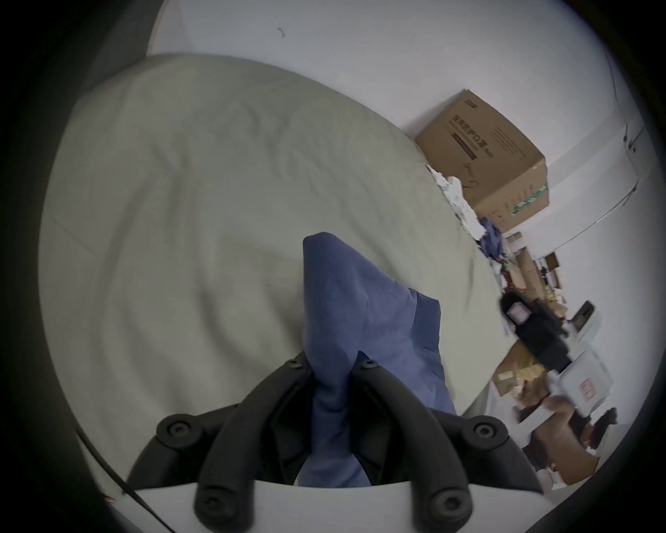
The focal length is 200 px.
Q1. how far between the surface at x=289, y=145 and the surface at x=329, y=392
I need it in m. Just the number.
A1. 0.352

Q2. For this photo, is the surface at x=245, y=311 or the surface at x=276, y=270 closer to the camera?
A2. surface at x=245, y=311

Q3. How much more distant from the viewpoint is the surface at x=224, y=310 than the surface at x=329, y=392 (m)? Just the number.
A3. 0.073

